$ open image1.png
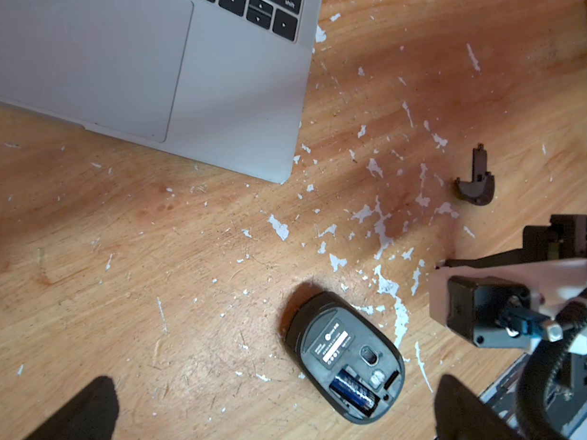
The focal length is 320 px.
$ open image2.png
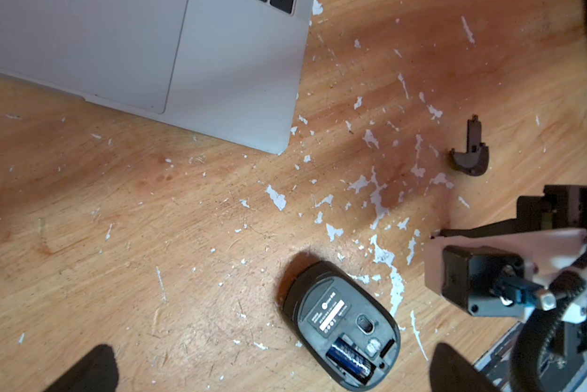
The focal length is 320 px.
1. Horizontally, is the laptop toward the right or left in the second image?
left
